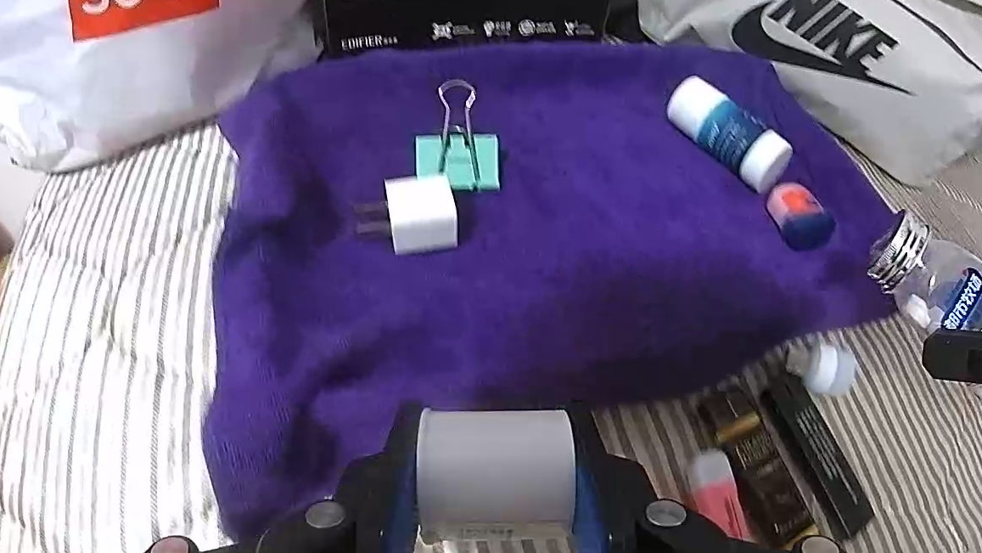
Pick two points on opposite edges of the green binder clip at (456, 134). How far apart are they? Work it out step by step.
Actual size: about 3.8 cm
Edges: (417, 136), (494, 134)
Apparent size = sqrt((494 - 417)^2 + (136 - 134)^2) = 77 px
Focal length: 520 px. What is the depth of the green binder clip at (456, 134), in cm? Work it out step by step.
Depth = focal length * actual size / apparent size = 520 * 3.8 / 77 = 25.7 cm
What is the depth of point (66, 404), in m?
0.17
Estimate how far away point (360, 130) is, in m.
0.27
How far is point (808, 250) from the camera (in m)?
0.25
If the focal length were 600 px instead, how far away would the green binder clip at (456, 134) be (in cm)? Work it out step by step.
Depth = focal length * actual size / apparent size = 600 * 3.8 / 77 = 29.6 cm
